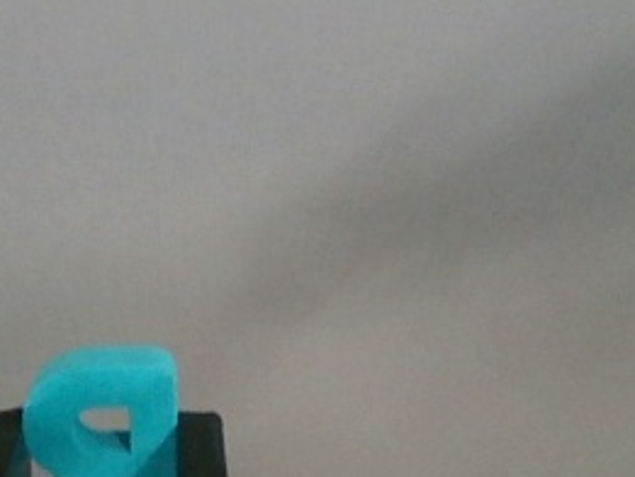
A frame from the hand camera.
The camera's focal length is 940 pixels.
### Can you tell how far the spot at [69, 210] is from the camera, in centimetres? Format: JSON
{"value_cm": 24.0}

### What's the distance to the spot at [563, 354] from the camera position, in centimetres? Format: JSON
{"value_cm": 26.6}

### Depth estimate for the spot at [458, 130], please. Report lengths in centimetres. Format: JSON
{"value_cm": 24.8}

